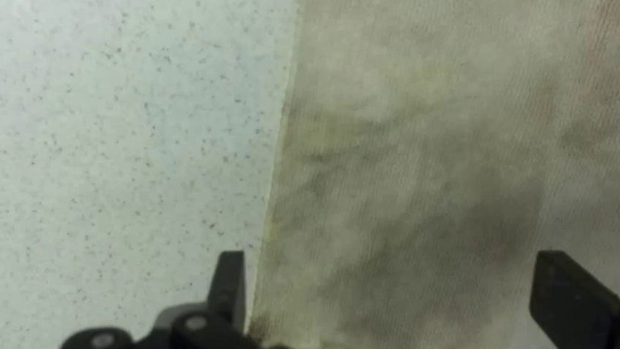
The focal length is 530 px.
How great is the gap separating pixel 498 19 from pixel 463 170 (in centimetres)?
6.8

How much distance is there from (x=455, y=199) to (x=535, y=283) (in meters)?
0.10

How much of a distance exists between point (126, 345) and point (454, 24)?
0.19 metres

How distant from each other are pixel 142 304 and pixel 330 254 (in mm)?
105

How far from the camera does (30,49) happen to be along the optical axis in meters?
0.24

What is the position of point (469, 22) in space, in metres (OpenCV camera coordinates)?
(0.068, -0.064, 0.234)

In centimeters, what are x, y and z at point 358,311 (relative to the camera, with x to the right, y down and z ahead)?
(2.5, 7.3, 28.1)

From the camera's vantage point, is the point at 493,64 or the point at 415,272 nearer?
the point at 493,64

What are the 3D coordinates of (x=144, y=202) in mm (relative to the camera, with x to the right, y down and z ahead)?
(-82, 14, 261)

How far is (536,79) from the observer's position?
0.24m

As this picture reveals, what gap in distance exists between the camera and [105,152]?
25.2cm

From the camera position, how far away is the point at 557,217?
0.860 ft

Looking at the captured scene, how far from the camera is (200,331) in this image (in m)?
0.11

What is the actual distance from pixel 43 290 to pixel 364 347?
17.6cm

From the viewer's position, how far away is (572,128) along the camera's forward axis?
0.25 metres

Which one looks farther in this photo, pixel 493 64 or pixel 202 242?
pixel 202 242

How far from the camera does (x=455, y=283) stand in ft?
0.90

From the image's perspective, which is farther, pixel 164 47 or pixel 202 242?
pixel 202 242

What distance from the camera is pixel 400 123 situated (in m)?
0.25

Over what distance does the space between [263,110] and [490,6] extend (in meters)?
0.11

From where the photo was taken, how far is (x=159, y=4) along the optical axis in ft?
0.76
